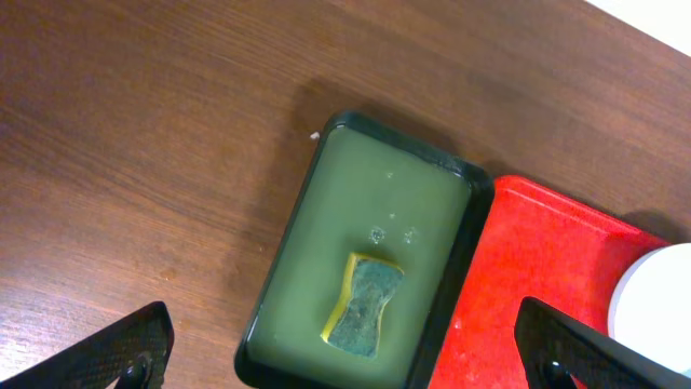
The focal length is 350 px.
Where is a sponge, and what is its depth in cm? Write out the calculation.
Position in the image: (373, 277)
Edges: (346, 351), (378, 259)
Apparent size = √((378 - 346)² + (351 - 259)²) = 97 px
Actual size ≈ 9.5 cm
Distance from the camera = focal length · actual size / apparent size = 350 · 9.5 / 97 = 34.3 cm
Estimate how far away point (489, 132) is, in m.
0.406
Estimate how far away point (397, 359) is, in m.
0.372
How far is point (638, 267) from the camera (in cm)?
40.8
